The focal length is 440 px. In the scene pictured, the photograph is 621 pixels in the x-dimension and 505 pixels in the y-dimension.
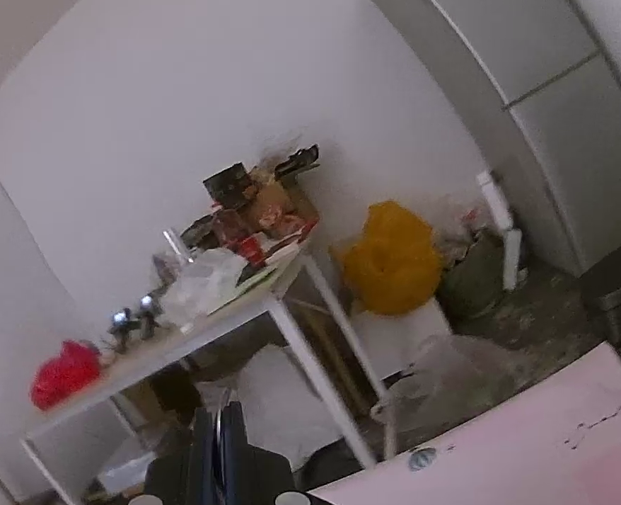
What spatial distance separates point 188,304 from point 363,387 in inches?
38.11

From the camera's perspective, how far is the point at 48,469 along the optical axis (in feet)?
4.03

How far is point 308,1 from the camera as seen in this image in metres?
2.02

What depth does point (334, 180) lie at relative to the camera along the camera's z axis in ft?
7.06

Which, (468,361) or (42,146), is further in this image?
(42,146)

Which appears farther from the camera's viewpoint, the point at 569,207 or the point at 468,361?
the point at 569,207

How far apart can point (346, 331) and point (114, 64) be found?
1990 millimetres

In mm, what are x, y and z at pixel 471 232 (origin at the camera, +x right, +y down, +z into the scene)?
(765, -110, 1963)

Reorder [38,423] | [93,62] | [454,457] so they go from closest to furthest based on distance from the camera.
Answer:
[454,457] → [38,423] → [93,62]

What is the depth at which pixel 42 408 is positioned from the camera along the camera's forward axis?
4.010 ft

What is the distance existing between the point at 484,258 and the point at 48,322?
7.926ft

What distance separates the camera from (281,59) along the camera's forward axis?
209.6cm

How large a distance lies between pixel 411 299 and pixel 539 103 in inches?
37.34

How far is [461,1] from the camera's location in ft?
4.60

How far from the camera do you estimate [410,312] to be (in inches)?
68.69

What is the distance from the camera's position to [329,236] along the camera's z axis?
218.5 centimetres

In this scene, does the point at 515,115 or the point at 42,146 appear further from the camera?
the point at 42,146

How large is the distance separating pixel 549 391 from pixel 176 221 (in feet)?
6.96

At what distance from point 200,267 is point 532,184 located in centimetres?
137.3

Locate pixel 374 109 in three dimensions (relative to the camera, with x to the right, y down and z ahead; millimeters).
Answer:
(340, -710, 2082)

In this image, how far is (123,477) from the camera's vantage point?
1293mm

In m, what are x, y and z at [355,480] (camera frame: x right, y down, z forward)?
(0.072, 0.299, 0.527)

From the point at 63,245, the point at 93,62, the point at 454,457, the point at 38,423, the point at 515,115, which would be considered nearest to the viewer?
the point at 454,457
